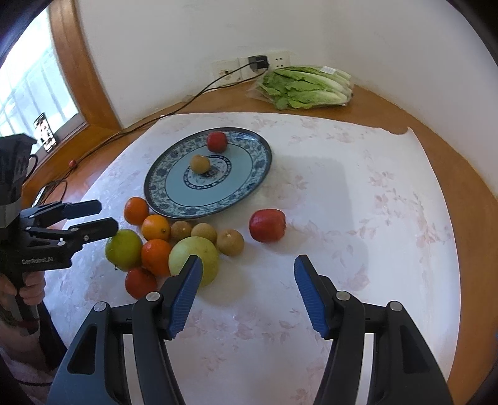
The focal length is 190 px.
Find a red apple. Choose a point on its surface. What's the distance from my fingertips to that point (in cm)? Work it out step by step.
Where the fingertips would meet: pixel (251, 263), depth: about 12.9 cm
Red apple: pixel (266, 225), depth: about 16.2 cm
Forward = object depth - fingertip depth = 16.2 - 12.9 = 3.3 cm
Right of the fingertips: about 1.4 cm
Down from the fingertips: about -2.4 cm
Distance = sqrt(forward^2 + right^2 + down^2) = sqrt(3.3^2 + 1.4^2 + (-2.4)^2) = 4.3 cm
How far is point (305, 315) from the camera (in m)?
0.134
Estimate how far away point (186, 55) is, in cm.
40.4
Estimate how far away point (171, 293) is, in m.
0.078
